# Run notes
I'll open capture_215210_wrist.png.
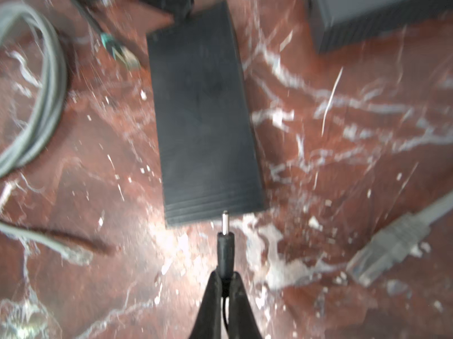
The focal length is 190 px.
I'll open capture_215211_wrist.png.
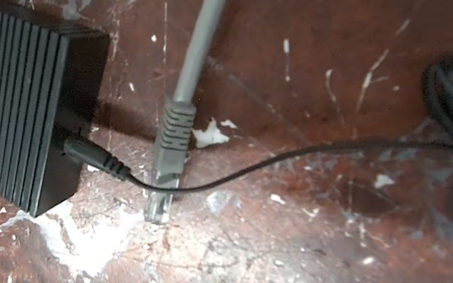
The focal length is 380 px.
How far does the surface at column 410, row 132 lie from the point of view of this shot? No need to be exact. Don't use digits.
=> thirteen centimetres
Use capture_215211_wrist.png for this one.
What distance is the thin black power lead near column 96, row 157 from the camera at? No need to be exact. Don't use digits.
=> thirteen centimetres
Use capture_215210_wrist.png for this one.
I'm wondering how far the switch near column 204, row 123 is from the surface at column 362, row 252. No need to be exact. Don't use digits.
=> twelve centimetres
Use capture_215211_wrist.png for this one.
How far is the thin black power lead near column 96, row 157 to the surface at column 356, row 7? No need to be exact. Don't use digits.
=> nine centimetres
